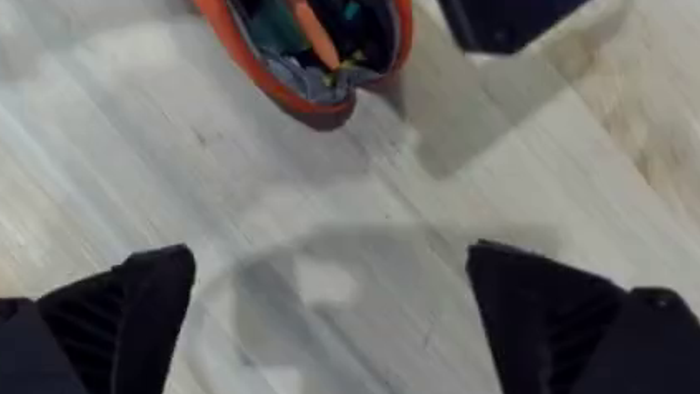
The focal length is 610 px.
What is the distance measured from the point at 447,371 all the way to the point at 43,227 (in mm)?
288

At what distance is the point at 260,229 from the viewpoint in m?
0.403

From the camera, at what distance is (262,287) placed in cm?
40.3

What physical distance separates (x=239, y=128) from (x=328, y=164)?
6.4 cm

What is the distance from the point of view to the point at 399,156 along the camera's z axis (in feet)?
1.330

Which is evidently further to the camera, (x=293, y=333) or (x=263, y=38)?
(x=293, y=333)

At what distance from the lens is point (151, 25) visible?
0.399 meters

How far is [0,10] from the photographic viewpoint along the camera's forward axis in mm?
395

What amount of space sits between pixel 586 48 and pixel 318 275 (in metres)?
0.232

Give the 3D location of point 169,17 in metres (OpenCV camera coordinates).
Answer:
(-0.119, -0.119, 0.399)

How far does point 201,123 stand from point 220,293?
115 millimetres

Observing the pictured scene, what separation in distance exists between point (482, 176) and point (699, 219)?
0.148 metres

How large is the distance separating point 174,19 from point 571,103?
0.268 metres

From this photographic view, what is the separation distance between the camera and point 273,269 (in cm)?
40.3

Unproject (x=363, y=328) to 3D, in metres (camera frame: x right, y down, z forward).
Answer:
(0.009, 0.089, 0.405)

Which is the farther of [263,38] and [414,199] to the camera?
[414,199]

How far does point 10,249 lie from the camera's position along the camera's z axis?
1.300 feet

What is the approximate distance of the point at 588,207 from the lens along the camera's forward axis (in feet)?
1.345

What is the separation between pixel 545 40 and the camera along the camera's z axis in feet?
1.339

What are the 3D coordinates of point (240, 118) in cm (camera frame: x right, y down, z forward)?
(-7.3, -5.2, 40.1)
